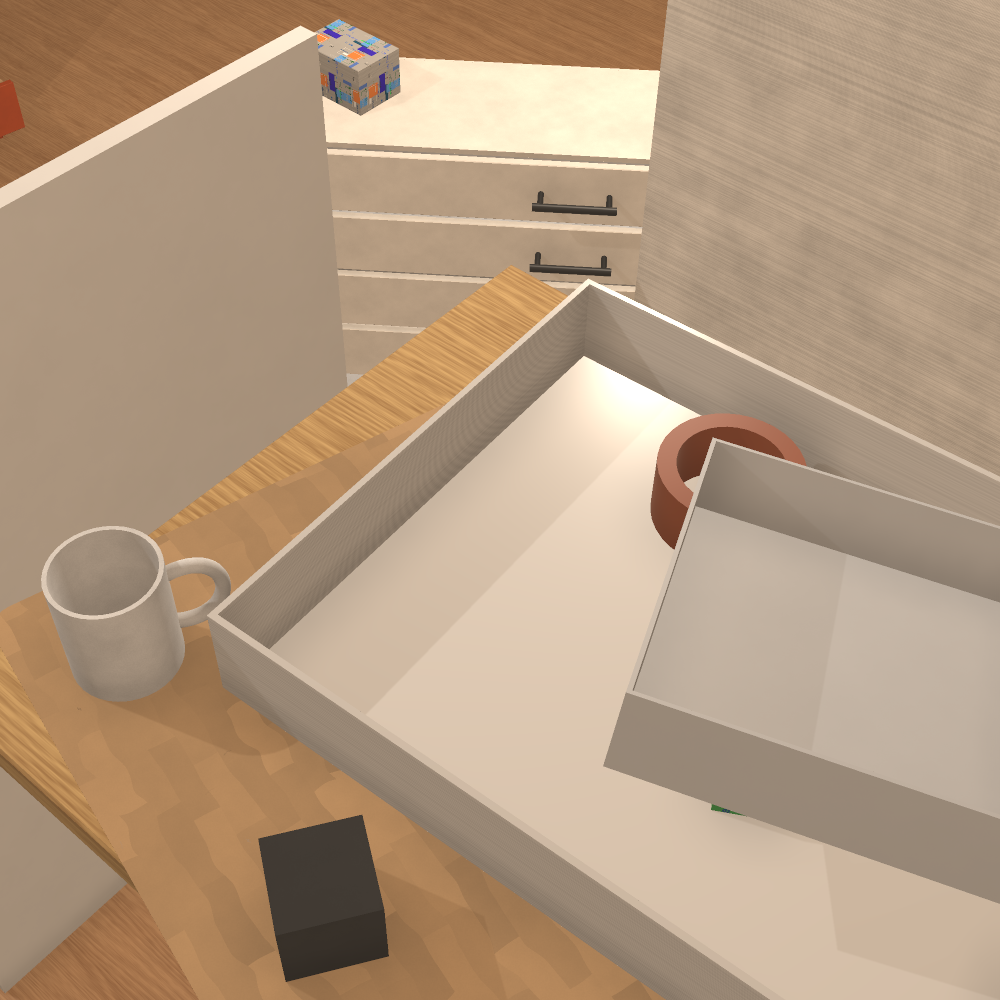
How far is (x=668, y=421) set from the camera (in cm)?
106.4

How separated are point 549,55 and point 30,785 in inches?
92.34

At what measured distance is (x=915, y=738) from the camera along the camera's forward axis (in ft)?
2.620

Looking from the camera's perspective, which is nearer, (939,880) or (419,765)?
(939,880)

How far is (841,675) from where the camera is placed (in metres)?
0.830

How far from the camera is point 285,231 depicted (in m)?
1.301

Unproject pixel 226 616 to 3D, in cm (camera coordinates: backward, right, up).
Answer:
(-85.5, -16.5, -7.0)

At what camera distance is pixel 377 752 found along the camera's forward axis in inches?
31.90

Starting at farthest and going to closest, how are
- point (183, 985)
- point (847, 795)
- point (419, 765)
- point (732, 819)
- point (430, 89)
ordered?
point (430, 89)
point (183, 985)
point (732, 819)
point (419, 765)
point (847, 795)

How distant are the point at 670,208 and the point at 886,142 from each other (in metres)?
0.249

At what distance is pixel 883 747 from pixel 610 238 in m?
1.202

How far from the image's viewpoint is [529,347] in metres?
1.024

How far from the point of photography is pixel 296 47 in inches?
46.95

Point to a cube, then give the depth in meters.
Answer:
[324,897], 0.745 meters

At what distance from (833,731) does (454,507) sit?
1.075 ft

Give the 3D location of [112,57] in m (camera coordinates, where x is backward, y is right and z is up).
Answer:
(-2.873, -0.786, 0.897)

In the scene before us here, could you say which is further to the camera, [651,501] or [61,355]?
[61,355]

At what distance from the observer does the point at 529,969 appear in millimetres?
780
